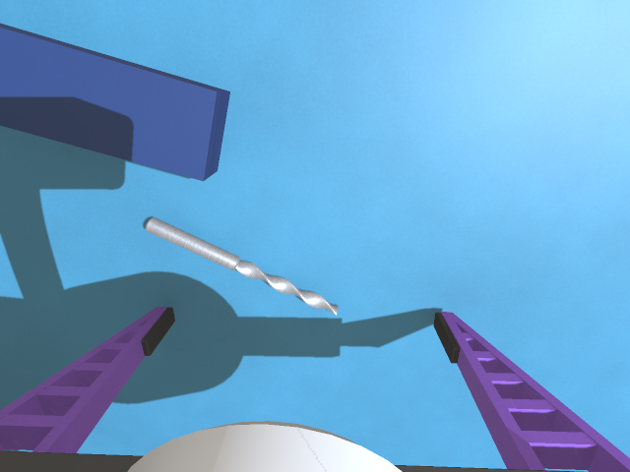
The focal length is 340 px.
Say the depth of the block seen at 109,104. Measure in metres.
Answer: 0.096
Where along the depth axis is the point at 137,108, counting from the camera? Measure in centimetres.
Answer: 9.7
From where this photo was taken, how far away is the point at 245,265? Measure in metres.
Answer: 0.129
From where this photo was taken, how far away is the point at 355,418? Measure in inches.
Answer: 6.4
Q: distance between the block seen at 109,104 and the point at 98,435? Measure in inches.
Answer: 6.6
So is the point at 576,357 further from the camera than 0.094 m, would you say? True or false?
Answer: true
